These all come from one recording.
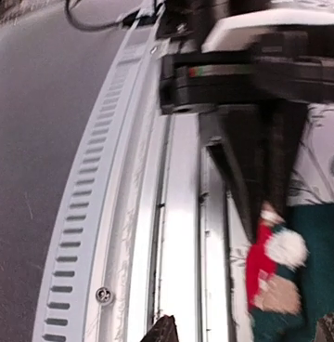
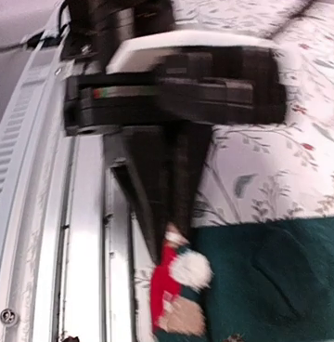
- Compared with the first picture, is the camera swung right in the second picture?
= yes
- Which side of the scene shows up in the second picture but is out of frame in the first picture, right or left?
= right
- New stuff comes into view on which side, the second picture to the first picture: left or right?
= left
